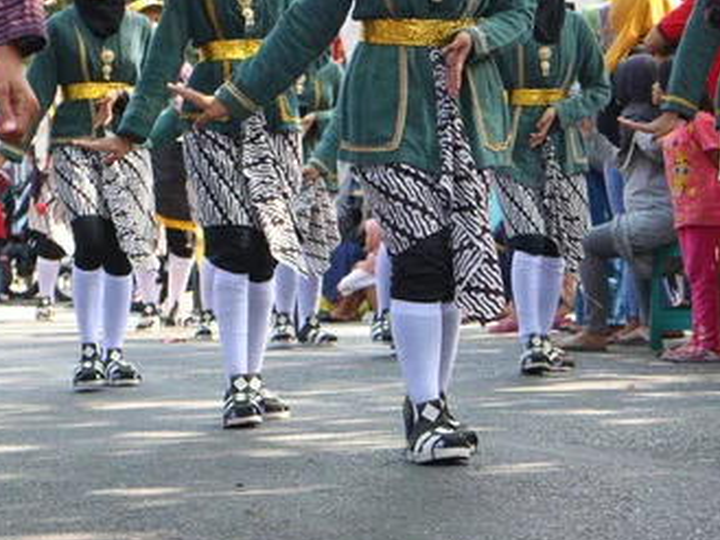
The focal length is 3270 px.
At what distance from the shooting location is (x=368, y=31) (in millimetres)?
10934

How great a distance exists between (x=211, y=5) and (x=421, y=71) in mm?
3012

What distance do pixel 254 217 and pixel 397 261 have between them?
9.29 feet

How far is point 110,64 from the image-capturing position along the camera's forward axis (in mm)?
16635

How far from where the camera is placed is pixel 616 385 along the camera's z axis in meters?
15.5

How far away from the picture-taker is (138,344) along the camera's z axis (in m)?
23.4

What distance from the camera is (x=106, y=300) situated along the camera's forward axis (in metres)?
17.1

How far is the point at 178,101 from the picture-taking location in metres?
14.2

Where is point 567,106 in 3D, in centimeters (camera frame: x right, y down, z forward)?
(111, -87, 1741)

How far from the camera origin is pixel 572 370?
17.3 metres

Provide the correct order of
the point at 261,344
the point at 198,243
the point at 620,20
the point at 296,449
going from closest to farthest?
the point at 296,449, the point at 261,344, the point at 620,20, the point at 198,243

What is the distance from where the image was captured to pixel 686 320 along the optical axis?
1990cm

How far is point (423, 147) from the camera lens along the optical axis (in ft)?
35.3

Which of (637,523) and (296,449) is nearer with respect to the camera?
(637,523)

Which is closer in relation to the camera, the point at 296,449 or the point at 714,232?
the point at 296,449

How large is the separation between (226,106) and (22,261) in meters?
31.5

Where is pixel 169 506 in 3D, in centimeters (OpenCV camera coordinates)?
(-53, 65, 906)

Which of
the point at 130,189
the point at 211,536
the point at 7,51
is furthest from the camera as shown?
the point at 130,189

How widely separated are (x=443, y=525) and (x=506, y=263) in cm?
1708

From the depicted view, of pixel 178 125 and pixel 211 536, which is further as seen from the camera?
pixel 178 125

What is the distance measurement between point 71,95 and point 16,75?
11.3 m

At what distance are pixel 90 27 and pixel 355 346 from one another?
19.3 ft

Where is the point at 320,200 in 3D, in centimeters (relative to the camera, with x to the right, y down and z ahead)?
(-26, -46, 2149)
